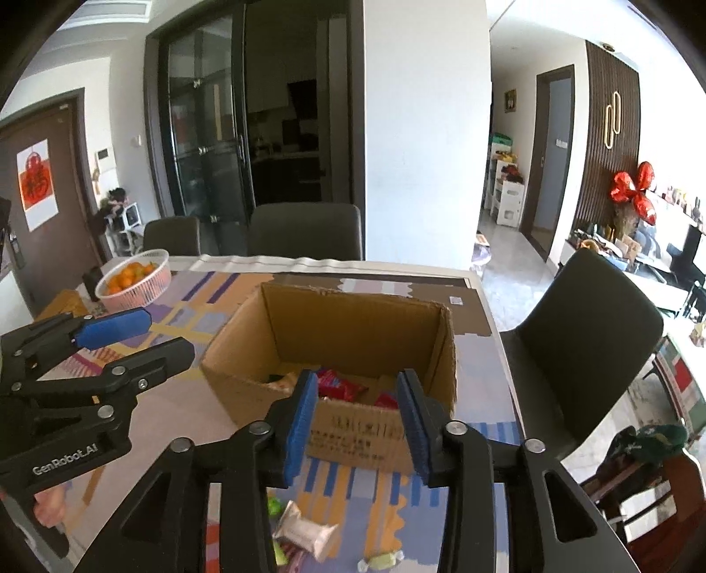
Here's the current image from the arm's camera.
How far off is the surface at (389,347) from whoever took this picture, in centimetres? From the lens, the surface at (389,347) is about 35 cm away.
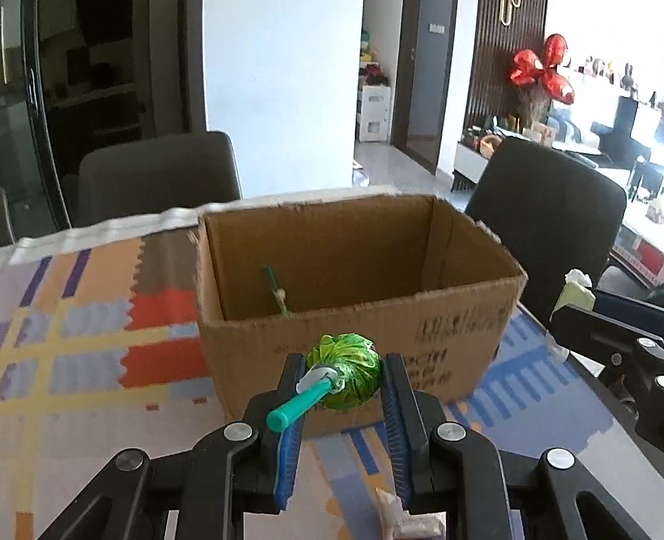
How far off is the surface at (339,122) from whoever took this picture, in centimetres? From the lens, the surface at (339,122) is about 142 cm away.
